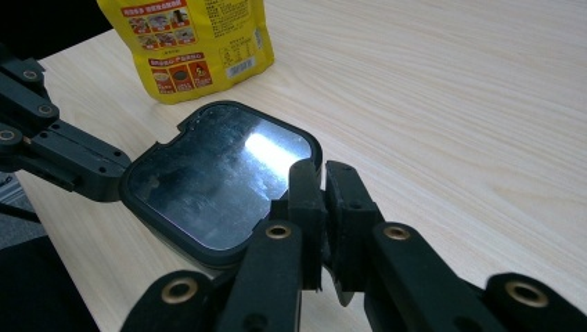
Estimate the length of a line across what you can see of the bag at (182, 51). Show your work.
Physical span ≈ 13.4 cm
Edges: (132, 51), (272, 51)
Span in pixels = 272 - 132 = 140 px
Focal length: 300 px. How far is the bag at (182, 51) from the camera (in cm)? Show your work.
Distance = focal length · physical span / span in pixels = 300 · 13.4 / 140 = 28.7 cm
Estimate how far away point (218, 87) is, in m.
0.305
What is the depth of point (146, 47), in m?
0.260
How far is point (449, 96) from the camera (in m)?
0.283
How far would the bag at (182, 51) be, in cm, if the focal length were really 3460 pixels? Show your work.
Distance = focal length · physical span / span in pixels = 3460 · 13.4 / 140 = 331.2 cm
